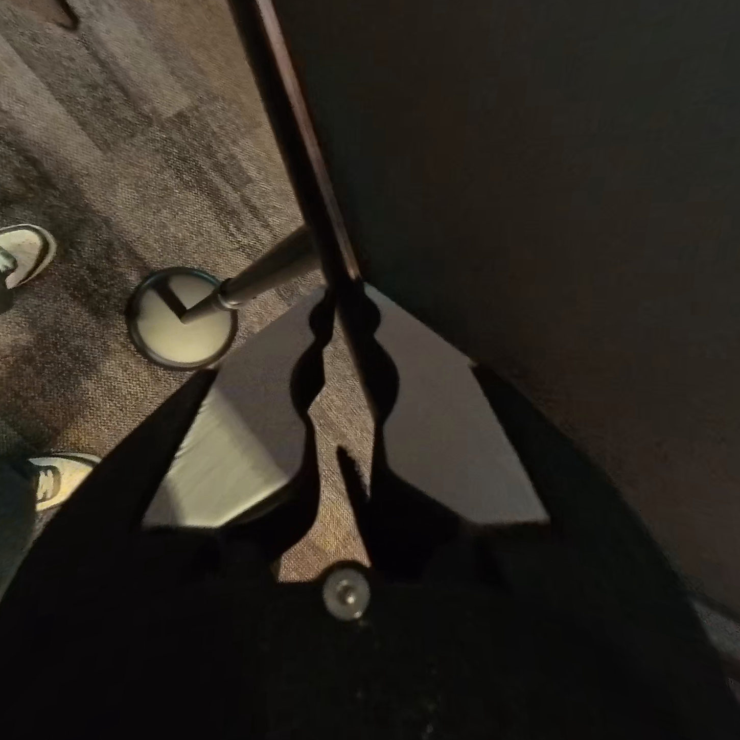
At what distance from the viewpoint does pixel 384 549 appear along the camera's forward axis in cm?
11.3

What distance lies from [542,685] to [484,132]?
0.083 meters

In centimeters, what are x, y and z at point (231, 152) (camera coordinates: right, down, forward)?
(-35.0, -55.3, 97.4)

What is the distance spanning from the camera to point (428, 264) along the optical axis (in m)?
0.109

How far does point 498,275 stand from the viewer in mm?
91

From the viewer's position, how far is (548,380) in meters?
0.095

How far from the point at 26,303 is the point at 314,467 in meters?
1.020

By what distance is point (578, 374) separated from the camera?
87 millimetres

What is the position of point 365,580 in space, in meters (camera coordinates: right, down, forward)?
(-0.001, 0.027, 0.056)

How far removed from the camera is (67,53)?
79.3cm

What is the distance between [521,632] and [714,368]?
1.80 inches

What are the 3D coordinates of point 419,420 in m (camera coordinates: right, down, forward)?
(0.010, 0.009, 0.083)

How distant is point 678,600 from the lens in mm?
60

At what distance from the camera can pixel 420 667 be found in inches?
1.93

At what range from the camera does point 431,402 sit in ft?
0.286
